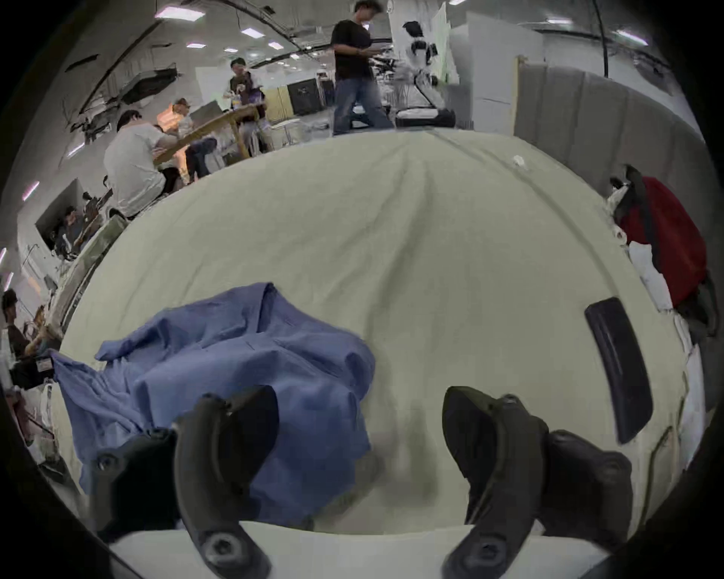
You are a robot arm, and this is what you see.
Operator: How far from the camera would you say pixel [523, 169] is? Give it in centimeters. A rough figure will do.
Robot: Estimated at 34 cm.
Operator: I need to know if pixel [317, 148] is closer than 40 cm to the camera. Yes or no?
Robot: No
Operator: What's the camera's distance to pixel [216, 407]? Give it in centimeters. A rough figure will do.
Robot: 9 cm or so.
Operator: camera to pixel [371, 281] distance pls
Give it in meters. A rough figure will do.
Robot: 0.20 m from the camera.
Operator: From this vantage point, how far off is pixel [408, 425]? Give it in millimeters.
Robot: I'd estimate 123 mm.
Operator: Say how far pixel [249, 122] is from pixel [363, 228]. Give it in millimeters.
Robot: Looks like 2727 mm.
